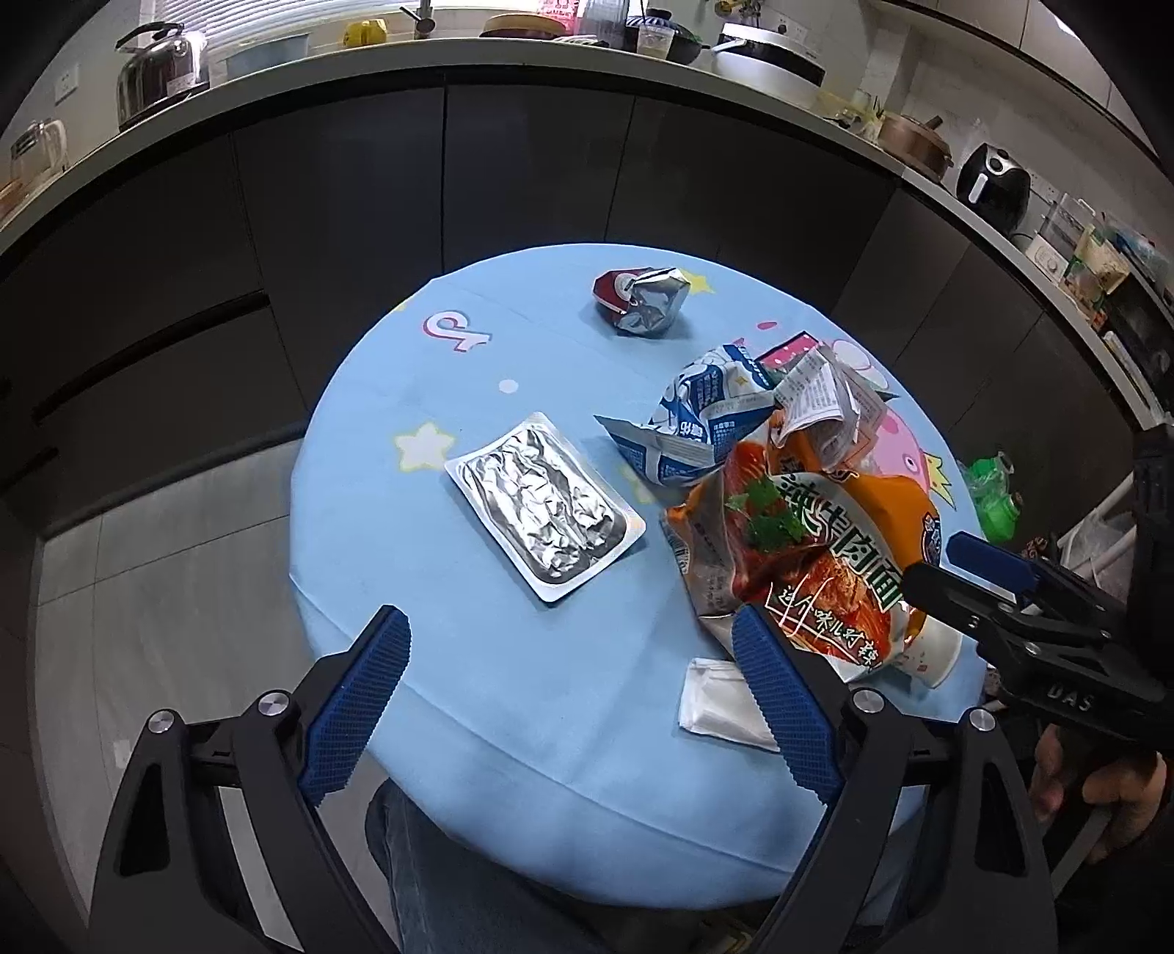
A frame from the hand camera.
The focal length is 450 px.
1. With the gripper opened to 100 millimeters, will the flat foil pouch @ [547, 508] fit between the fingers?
yes
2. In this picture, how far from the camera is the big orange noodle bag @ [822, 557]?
The range from the camera to the big orange noodle bag @ [822, 557] is 196 millimeters.
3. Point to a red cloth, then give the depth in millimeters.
I can't tell, because I don't see any red cloth.
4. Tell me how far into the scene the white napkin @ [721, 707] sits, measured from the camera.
The distance from the camera to the white napkin @ [721, 707] is 189 millimeters.
